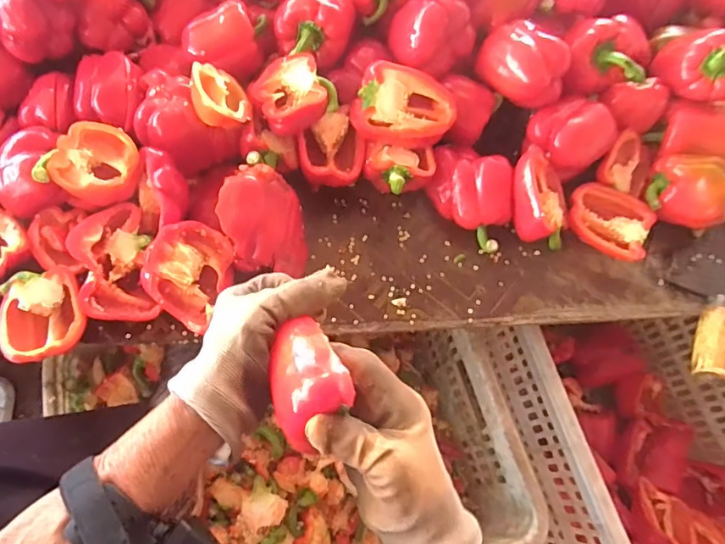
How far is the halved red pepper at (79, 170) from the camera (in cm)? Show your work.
Opposite edges: (31, 169), (141, 169)
Actual span ~ 11.8 cm
Span in pixels = 141 - 31 = 110 px
Focal length ~ 490 px
Distance from the camera = focal length * actual span / span in pixels = 490 * 11.8 / 110 = 52.6 cm
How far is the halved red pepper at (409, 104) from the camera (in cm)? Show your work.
Opposite edges: (357, 92), (454, 122)
Actual span ~ 11.6 cm
Span in pixels = sqrt((454 - 357)**2 + (122 - 92)**2) = 102 px
Distance from the camera = focal length * actual span / span in pixels = 490 * 11.6 / 102 = 55.7 cm
